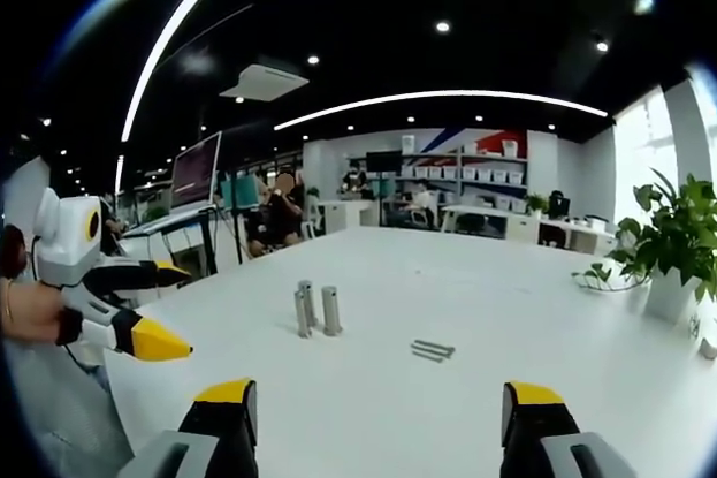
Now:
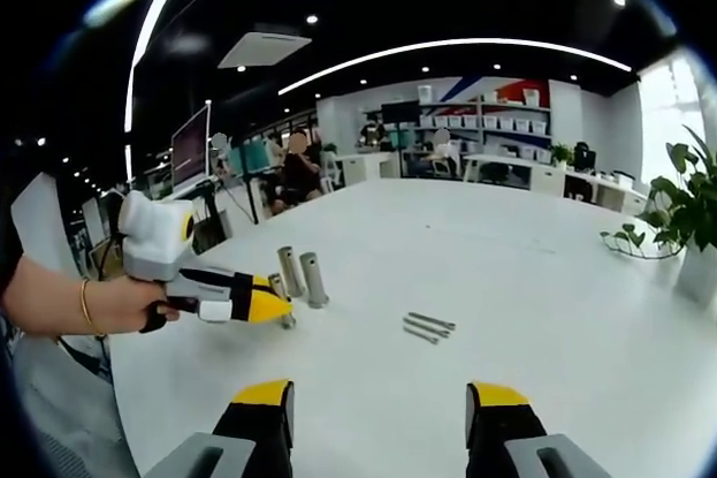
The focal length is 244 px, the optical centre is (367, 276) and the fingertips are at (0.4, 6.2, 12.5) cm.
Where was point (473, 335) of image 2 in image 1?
[470, 357]
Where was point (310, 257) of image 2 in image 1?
[331, 290]
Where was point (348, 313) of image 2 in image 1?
[361, 340]
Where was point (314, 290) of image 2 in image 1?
[330, 320]
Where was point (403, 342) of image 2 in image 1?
[412, 363]
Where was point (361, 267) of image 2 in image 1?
[365, 304]
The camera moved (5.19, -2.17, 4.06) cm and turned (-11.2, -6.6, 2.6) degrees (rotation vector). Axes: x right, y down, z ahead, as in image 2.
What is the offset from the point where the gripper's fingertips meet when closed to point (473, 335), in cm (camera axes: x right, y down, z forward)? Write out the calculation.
Same point in image 1: (470, 357)
Lens distortion: too large to triangulate
Depth ≈ 22.3 cm
Right of the camera ≈ 10.6 cm
Down from the camera ≈ 5.9 cm
Offset = (right, down, depth) - fingertips = (10.6, 5.9, 22.3) - (0.4, 6.2, 12.5) = (10.2, -0.3, 9.8) cm
Between the fingers? no
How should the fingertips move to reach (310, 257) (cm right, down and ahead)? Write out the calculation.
Same point in image 1: (331, 290)
Lens distortion: small
Corrected for the turn = (331, 290) rotated by (11.2, 6.6, -2.6) degrees = (359, 243)
Disparity in x = 359 - 310 = 49 px
Pixels from centre = 359 - 367 = -8 px
Depth = (focal length * move right - pixels from centre * move ahead) / disparity = (244 * 5.19 - (-8) * 4.06) / 49 = (1266.36 - (-32.48)) / 49 = 1298.84 / 49 = 26.5 cm
Right of the camera ≈ -6.4 cm
Down from the camera ≈ -2.1 cm
Offset = (right, down, depth) - fingertips = (-6.4, -2.1, 26.5) - (0.4, 6.2, 12.5) = (-6.8, -8.3, 14.0) cm
Between the fingers? no
